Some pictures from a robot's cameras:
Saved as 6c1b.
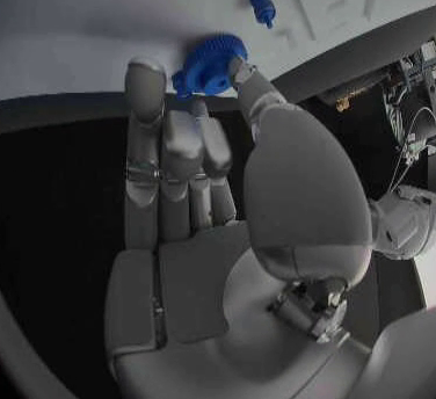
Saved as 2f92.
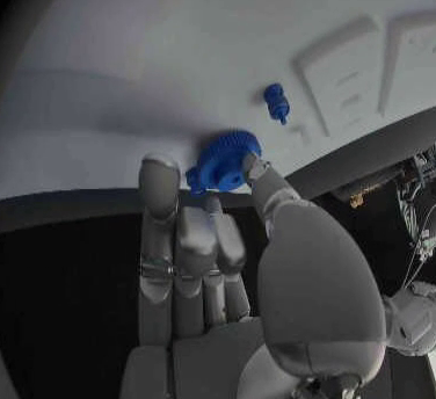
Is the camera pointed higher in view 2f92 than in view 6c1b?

yes

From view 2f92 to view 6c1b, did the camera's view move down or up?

down

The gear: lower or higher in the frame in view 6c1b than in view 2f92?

higher

